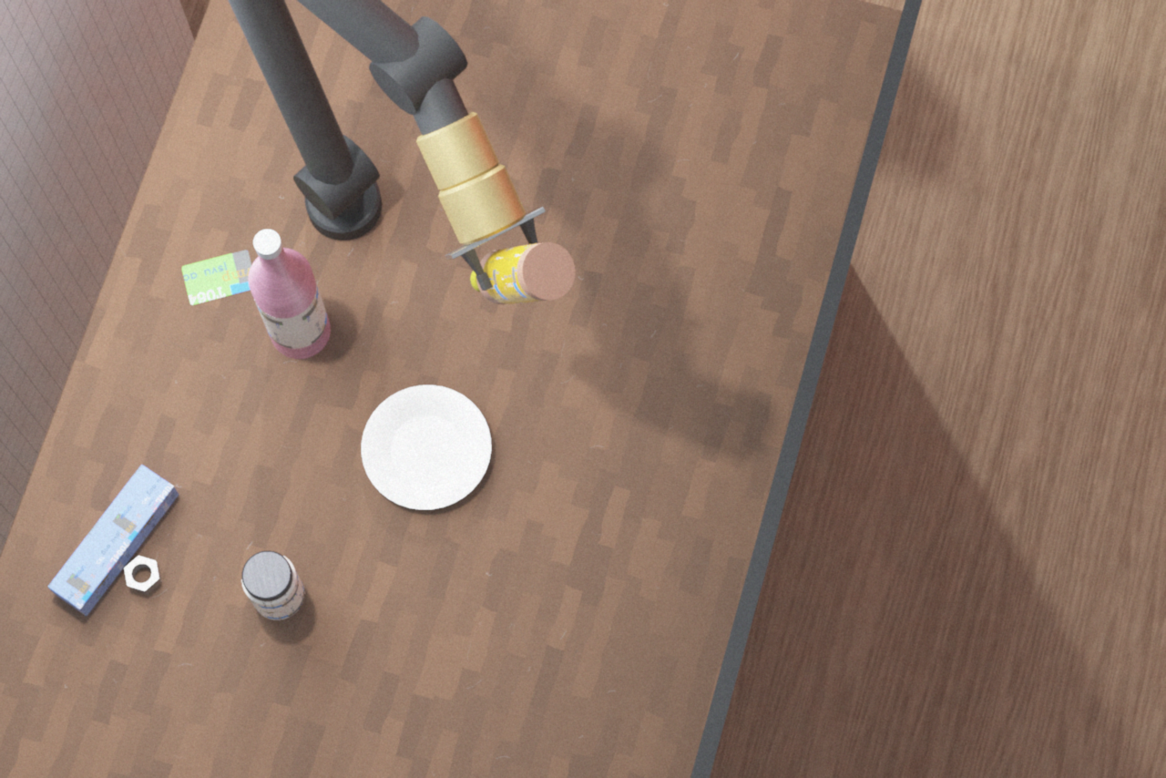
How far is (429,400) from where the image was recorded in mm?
2884

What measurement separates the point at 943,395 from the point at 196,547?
1488 millimetres

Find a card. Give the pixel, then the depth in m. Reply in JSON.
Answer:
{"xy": [218, 277], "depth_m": 2.948}

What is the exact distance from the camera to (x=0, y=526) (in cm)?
354.9

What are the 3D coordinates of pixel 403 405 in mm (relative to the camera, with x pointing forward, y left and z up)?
(2881, 222, -21)

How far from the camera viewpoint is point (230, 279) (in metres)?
2.947

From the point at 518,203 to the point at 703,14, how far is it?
2.087 feet

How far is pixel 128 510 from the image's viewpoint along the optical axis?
2816 millimetres

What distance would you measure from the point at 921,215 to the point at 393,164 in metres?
1.267

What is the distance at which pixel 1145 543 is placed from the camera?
3780 mm

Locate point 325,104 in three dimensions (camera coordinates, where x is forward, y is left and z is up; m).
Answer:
(2.724, 0.301, 0.333)

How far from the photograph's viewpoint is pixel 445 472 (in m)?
2.863

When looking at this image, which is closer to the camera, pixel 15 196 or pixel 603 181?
pixel 603 181

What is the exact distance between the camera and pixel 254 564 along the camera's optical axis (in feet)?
8.934

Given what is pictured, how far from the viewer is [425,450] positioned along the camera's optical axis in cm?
287.1

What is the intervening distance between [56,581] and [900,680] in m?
1.483

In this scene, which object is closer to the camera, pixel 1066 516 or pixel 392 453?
pixel 392 453

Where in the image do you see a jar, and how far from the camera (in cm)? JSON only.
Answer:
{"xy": [272, 585], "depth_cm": 271.5}

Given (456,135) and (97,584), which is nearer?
(456,135)
